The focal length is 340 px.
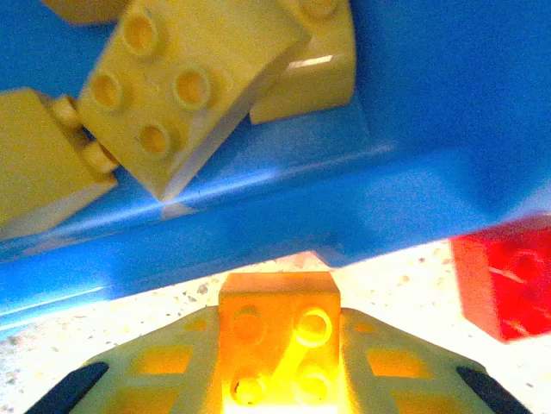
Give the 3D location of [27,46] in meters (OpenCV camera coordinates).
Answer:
(-0.080, -0.051, 0.106)

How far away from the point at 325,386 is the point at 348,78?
0.082 meters

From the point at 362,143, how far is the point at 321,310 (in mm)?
55

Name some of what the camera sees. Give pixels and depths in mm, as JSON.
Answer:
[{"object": "containers", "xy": [413, 216], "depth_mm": 57}]

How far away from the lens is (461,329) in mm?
117

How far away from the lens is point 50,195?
0.092 metres

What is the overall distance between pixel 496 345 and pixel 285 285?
8.5 centimetres

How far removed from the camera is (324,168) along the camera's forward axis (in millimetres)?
108

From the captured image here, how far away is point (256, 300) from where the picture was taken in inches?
3.39

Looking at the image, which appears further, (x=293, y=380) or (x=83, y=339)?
(x=83, y=339)

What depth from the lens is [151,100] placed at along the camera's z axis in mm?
78

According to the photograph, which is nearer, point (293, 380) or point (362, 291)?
point (293, 380)

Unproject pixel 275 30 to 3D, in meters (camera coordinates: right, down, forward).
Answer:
(0.000, -0.039, 0.074)

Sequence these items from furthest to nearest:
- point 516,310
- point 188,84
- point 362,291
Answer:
point 362,291, point 516,310, point 188,84

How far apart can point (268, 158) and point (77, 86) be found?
6.6 centimetres

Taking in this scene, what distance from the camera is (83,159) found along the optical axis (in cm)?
9.6

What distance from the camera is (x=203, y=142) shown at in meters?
0.083

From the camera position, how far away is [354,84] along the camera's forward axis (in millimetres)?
97
